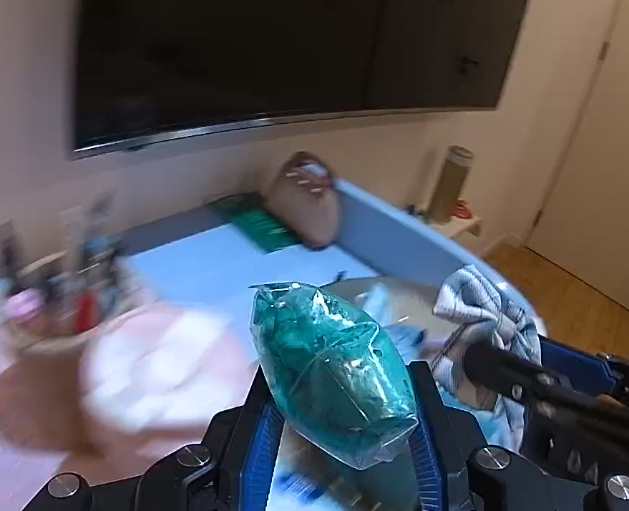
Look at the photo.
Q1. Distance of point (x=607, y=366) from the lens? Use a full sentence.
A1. Looking through the camera, point (x=607, y=366) is about 0.16 m away.

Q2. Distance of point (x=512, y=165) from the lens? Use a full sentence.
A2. Looking through the camera, point (x=512, y=165) is about 1.72 m away.

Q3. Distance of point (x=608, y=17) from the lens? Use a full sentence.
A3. Looking through the camera, point (x=608, y=17) is about 1.60 m away.

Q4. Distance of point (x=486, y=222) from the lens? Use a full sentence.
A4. Looking through the camera, point (x=486, y=222) is about 1.91 m away.

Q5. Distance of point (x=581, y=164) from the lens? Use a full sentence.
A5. Looking through the camera, point (x=581, y=164) is about 2.05 m away.

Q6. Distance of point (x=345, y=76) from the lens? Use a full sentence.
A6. Looking through the camera, point (x=345, y=76) is about 0.52 m away.

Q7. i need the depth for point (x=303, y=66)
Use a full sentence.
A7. The distance from the camera to point (x=303, y=66) is 0.46 m.

